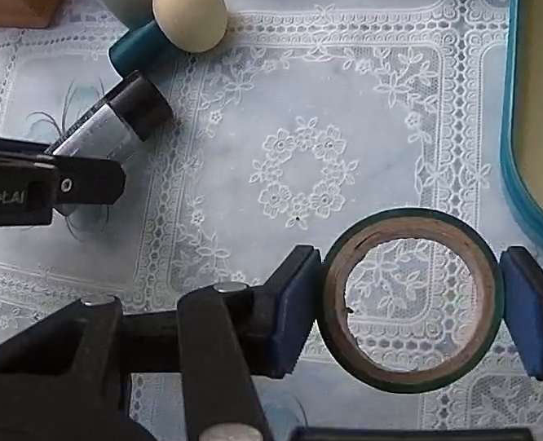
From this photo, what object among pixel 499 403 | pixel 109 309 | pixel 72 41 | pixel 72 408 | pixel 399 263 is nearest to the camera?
pixel 72 408

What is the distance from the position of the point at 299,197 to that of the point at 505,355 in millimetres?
104

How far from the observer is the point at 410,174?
23.9cm

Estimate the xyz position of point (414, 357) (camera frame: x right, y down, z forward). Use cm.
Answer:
(5.1, 5.2, 22.1)

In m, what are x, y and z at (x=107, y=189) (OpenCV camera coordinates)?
(-0.064, -0.010, 0.231)

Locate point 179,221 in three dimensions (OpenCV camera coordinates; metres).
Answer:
(-0.041, 0.001, 0.271)

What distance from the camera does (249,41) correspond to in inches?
10.98

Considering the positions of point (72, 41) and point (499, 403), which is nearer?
point (499, 403)

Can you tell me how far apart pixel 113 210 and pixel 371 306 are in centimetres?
12.9

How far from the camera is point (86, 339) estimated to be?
0.283ft

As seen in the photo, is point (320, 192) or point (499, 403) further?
point (320, 192)

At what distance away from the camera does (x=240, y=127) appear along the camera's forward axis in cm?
27.1

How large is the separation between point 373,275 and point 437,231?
0.103 meters

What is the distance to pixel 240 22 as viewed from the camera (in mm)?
284

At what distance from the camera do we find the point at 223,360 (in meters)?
0.082

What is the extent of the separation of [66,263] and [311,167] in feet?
0.428

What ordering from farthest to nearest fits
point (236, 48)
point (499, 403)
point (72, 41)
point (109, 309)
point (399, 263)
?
point (72, 41), point (236, 48), point (399, 263), point (499, 403), point (109, 309)

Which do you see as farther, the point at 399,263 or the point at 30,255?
the point at 30,255

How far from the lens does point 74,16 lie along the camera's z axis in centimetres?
32.6

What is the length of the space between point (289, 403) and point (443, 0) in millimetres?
184

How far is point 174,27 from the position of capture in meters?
0.257

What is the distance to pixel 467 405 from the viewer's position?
210 mm

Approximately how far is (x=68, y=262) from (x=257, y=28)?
145 mm
